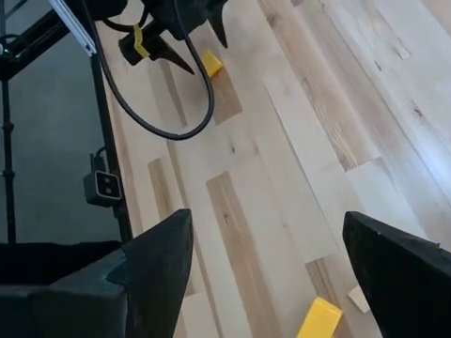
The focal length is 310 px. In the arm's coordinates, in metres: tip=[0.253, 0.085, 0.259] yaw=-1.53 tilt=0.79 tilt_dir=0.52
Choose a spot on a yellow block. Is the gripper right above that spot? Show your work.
Yellow block: at (324, 314)
Where the gripper would land: (354, 256)
Gap right in the image ≈ -0.032 m
Gap up in the image ≈ -0.058 m
Image right, in the arm's axes = (cos(yaw), sin(yaw)) = (cos(-1.53), sin(-1.53)) = (0.041, -0.999)
Image up, in the arm's axes = (-sin(yaw), cos(yaw)) = (0.999, 0.041)
Move = gap right × image right + gap up × image up = -0.032 × (0.041, -0.999) + (-0.058) × (0.999, 0.041) = (-0.059, 0.030) m
Goal = tip + move = (0.253, 0.085) + (-0.059, 0.030) = (0.194, 0.115) m
Distance to move = √((-0.059)² + 0.030²) = 0.066 m
Lined up (within 0.02 m)? 0.066 ≥ 0.02, so no
